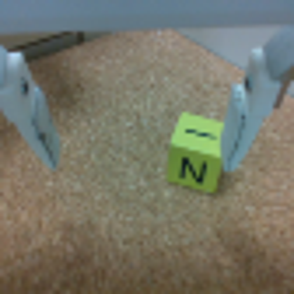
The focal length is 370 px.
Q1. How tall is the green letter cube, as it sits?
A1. It's 1.4 inches tall.

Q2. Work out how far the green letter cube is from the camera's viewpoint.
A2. I'd say 9.1 inches.

